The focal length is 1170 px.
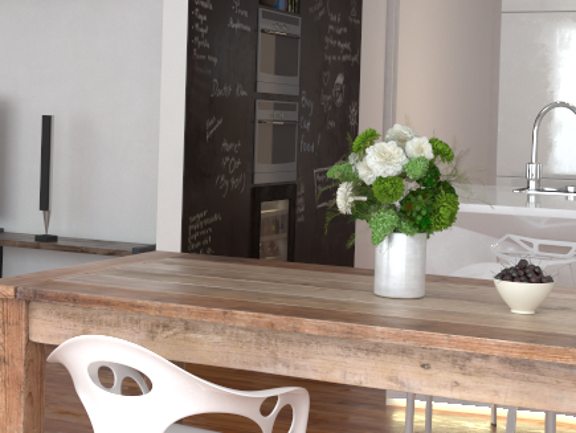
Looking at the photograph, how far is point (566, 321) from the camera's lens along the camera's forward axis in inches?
109

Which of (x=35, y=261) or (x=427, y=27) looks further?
(x=427, y=27)

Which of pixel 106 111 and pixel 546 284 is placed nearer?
pixel 546 284

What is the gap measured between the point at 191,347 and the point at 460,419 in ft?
7.40

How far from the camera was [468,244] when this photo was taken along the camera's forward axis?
189 inches

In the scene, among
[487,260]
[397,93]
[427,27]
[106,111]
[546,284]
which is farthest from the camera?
[427,27]

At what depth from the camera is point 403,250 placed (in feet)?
9.87

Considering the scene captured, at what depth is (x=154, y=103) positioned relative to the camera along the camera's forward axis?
6355 mm

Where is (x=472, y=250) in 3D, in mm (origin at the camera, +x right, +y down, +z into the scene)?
(740, 136, 4800)

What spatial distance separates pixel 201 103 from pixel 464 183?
291 cm

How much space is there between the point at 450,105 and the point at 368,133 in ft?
23.4

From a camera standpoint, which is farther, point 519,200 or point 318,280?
point 519,200

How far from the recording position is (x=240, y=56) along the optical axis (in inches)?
244

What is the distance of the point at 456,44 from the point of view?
33.0 feet

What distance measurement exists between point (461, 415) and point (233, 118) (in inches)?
81.5

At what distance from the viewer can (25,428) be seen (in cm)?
306

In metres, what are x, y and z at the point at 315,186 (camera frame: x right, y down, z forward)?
(0.17, -0.19, 7.28)

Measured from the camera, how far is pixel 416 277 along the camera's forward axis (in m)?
3.03

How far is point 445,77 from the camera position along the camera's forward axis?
983 centimetres

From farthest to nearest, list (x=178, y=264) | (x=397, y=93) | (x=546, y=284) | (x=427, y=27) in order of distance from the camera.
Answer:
(x=427, y=27), (x=397, y=93), (x=178, y=264), (x=546, y=284)

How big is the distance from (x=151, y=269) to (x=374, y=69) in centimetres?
527

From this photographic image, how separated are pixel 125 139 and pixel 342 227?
188 cm

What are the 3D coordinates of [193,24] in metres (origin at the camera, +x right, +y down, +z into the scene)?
(-0.46, -0.94, 5.69)
